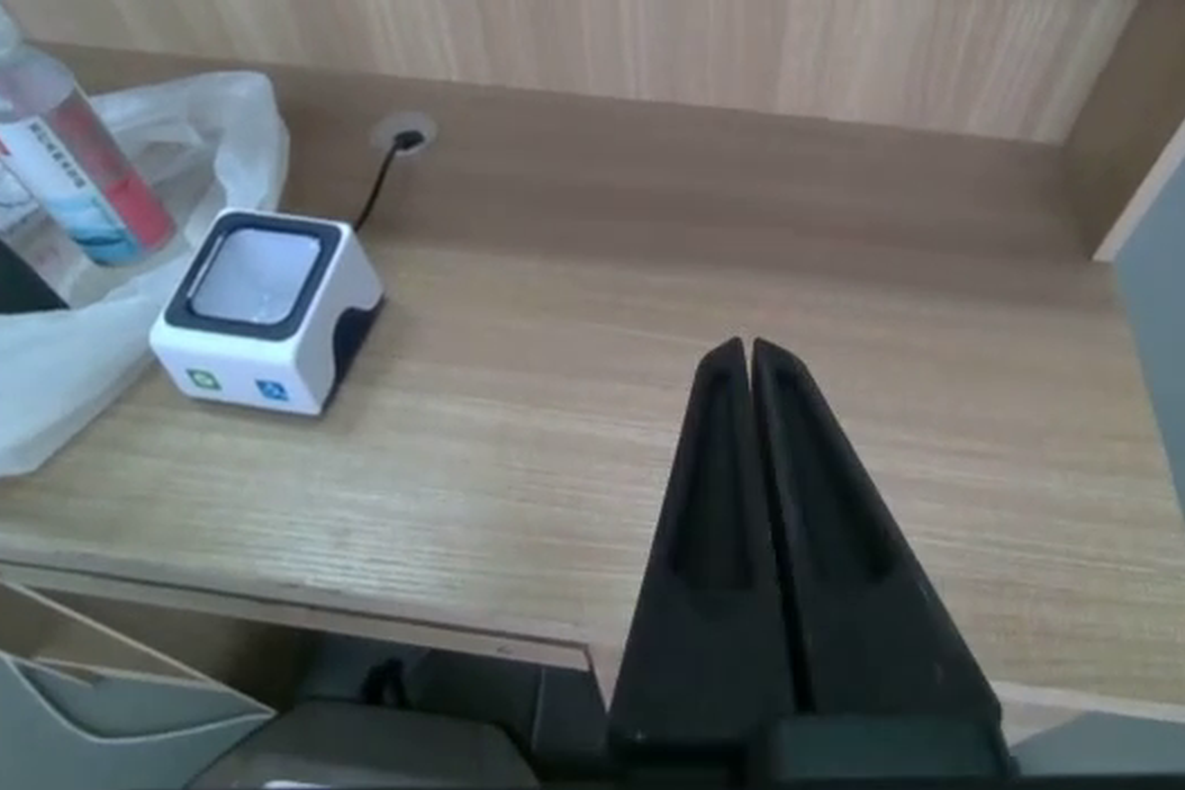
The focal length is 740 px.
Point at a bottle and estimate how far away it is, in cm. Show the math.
Pixel: (34, 120)
Edge pixels: (13, 172), (89, 102)
Apparent size = sqrt((89 - 13)**2 + (172 - 102)**2) = 103 px
Real size ~ 5.8 cm
Distance = focal length * real size / apparent size = 740 * 5.8 / 103 = 41.7 cm
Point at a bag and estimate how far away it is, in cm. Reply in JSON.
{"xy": [52, 361], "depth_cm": 43.0}
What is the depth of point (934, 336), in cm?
53.0
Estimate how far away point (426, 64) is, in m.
0.646
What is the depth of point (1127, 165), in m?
0.554
